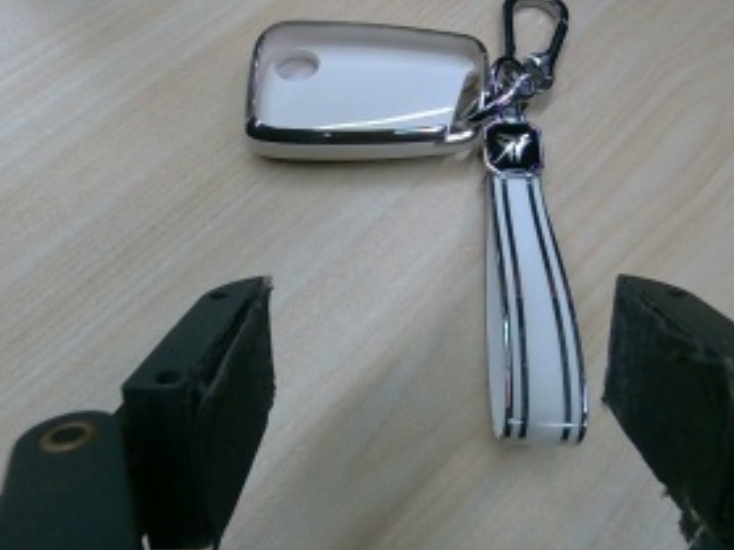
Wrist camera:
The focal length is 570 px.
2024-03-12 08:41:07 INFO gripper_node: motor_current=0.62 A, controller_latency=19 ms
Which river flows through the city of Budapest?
The Danube
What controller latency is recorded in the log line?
19 ms
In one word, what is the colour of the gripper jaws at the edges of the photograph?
Black
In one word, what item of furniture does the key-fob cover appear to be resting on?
Table
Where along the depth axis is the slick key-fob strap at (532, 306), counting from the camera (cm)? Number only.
12.5
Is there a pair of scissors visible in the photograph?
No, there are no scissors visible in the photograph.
